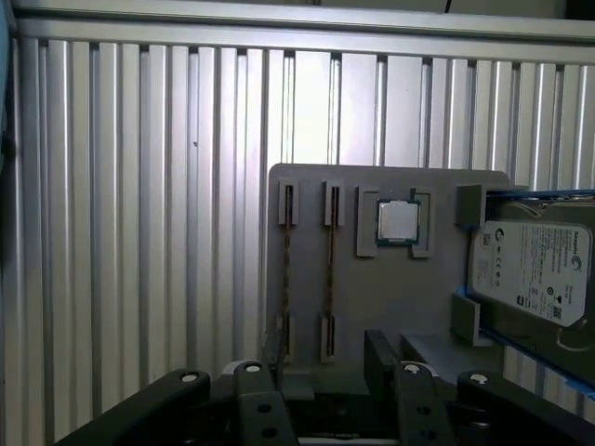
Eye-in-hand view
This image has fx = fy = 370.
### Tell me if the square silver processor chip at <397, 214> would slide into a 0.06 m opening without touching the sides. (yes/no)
yes

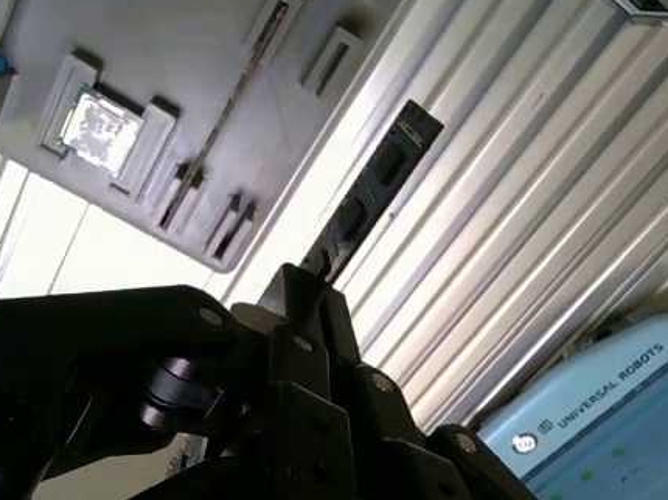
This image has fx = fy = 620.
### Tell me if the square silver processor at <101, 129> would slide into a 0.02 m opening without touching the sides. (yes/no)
no

